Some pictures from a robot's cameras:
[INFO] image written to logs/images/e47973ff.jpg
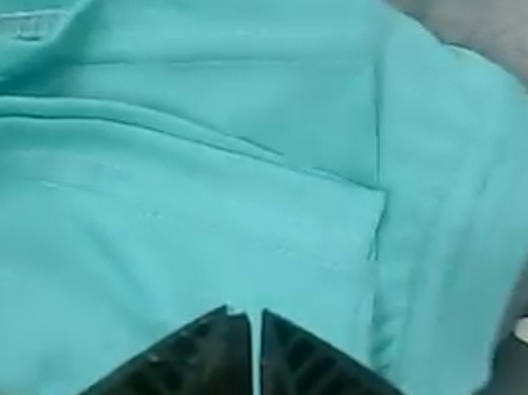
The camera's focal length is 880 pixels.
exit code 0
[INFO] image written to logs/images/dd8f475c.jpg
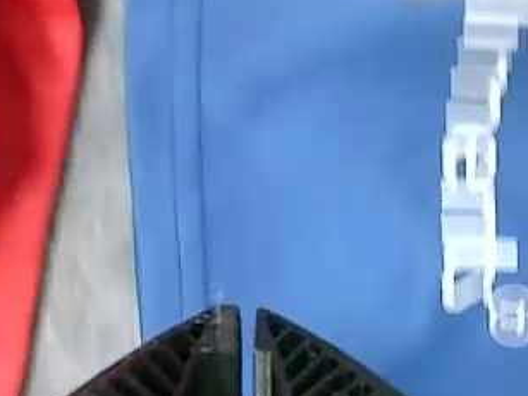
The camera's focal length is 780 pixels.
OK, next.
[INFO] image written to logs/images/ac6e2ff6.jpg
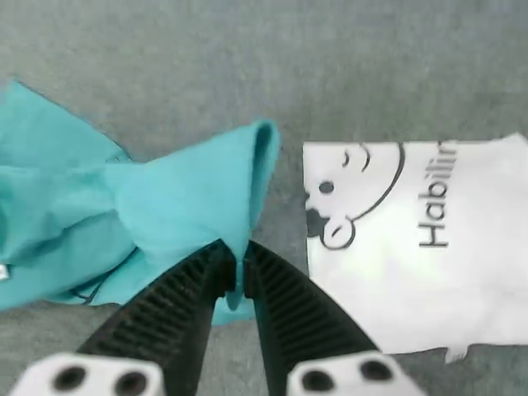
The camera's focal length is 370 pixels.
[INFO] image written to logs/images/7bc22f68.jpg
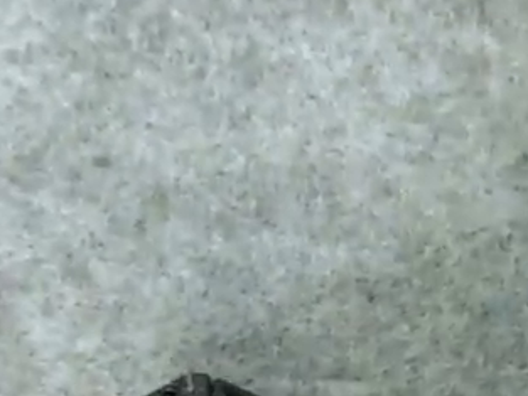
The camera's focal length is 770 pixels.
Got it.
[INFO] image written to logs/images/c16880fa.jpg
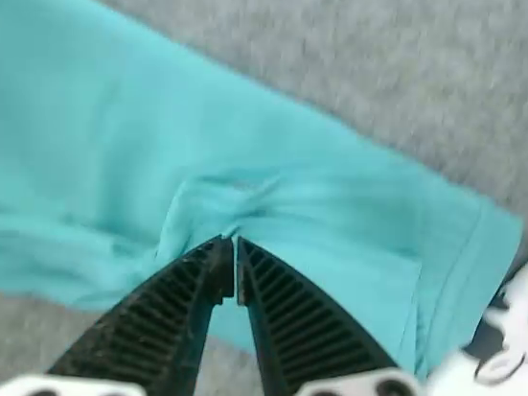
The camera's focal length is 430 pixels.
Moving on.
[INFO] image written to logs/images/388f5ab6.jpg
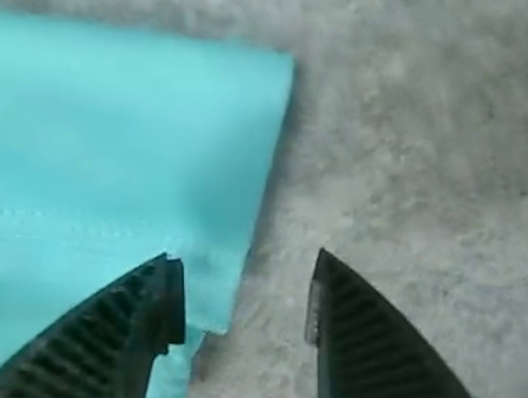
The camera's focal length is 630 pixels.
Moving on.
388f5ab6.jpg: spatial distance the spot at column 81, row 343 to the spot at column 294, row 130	5.5cm
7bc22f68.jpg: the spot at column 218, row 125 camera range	12.4cm
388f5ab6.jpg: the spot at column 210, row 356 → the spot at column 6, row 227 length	6.1cm
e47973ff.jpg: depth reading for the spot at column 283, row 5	17.4cm
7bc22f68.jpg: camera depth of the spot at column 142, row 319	12.0cm
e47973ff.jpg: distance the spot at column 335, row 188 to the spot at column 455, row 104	3.0cm
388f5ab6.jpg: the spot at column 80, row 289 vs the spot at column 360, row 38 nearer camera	The spot at column 360, row 38
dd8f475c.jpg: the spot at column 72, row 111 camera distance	19.4cm
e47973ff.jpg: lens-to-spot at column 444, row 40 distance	20.2cm
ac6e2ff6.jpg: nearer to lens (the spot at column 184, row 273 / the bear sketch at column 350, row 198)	The spot at column 184, row 273
